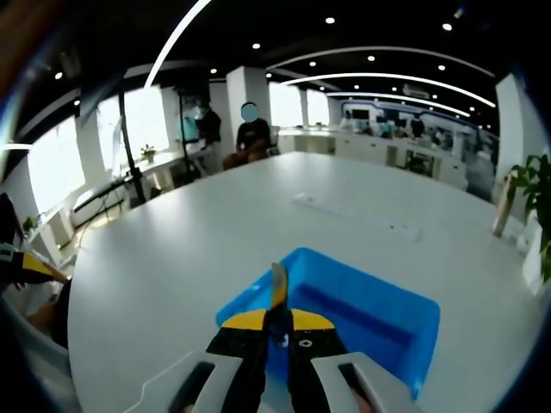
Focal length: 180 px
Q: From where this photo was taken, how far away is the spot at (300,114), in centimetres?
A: 467.8 centimetres
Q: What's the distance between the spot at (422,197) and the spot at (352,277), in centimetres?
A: 46.2 centimetres
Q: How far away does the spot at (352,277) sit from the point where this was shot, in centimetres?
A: 16.3 centimetres
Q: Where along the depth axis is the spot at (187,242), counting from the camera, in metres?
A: 0.314 metres
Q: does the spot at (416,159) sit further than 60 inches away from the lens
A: Yes
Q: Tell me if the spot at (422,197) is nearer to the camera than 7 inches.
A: No
